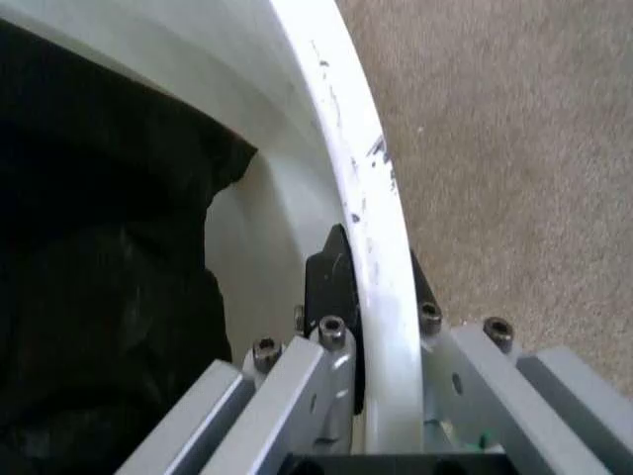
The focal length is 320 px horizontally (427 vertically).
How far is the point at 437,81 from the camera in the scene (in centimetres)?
35.0

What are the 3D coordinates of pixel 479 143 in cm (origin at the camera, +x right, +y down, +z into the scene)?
(17.8, -7.6, 33.7)

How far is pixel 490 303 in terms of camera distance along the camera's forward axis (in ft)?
1.08

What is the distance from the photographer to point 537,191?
320mm

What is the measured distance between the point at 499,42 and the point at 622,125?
128mm

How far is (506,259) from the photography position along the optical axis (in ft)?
1.07

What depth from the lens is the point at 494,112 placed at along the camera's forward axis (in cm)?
33.4

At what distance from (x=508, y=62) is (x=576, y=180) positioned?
0.365 ft

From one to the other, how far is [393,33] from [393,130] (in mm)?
84

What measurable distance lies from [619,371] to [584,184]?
0.446 ft

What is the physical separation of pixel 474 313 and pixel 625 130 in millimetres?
191

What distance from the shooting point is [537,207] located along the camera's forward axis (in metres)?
0.32

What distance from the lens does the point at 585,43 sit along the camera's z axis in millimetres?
313

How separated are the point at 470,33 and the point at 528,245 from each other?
17.9cm

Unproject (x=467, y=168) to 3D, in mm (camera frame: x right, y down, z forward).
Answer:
(166, -57, 339)

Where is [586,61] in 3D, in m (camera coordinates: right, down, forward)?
(0.272, -0.132, 0.313)

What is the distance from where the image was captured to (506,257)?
1.070 ft

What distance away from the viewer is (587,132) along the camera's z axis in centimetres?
31.1
